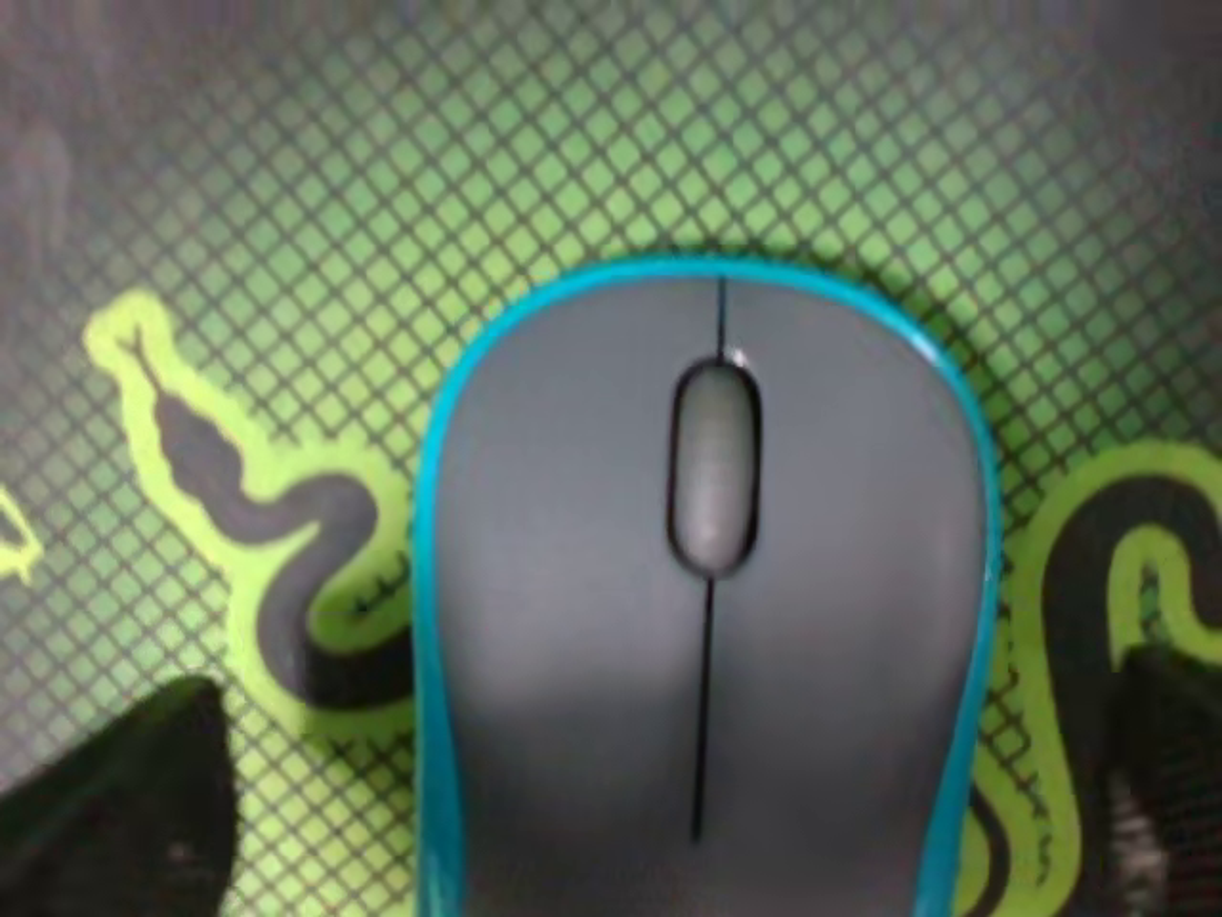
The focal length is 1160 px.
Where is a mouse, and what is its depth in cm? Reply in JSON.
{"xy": [707, 530], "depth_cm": 10.6}
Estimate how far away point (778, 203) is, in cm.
12.8
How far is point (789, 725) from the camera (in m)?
0.105
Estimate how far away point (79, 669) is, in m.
0.140
